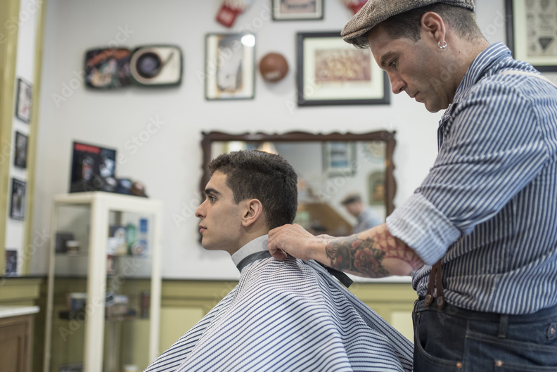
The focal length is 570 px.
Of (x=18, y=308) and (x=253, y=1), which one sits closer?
(x=18, y=308)

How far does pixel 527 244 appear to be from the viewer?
1.06 meters

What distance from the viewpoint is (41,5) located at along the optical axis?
12.3 feet

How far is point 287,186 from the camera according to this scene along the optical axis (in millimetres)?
1814

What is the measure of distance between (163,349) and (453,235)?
323 centimetres

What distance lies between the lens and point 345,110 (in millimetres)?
3959

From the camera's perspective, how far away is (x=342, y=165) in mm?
3858

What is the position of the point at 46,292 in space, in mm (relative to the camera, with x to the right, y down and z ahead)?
(-1519, 701, 3734)

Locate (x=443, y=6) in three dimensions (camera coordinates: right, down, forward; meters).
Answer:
(0.34, -0.37, 1.18)

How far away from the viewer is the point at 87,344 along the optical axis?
11.1ft

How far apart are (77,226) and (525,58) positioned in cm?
316

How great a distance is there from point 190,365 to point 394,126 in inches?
118

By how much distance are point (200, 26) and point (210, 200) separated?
2621 millimetres

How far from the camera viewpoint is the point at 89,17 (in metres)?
4.18

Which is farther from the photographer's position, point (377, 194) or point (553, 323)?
point (377, 194)

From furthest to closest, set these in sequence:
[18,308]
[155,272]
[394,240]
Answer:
[155,272] → [18,308] → [394,240]

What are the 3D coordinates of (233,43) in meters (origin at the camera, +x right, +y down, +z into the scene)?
(-0.32, -1.01, 4.06)

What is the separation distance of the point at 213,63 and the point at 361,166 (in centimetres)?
128

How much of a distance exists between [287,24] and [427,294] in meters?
3.17

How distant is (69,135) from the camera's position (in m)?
4.10

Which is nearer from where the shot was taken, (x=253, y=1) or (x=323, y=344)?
(x=323, y=344)

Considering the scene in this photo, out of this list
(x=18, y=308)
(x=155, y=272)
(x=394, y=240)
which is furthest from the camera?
(x=155, y=272)

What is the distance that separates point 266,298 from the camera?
50.4 inches
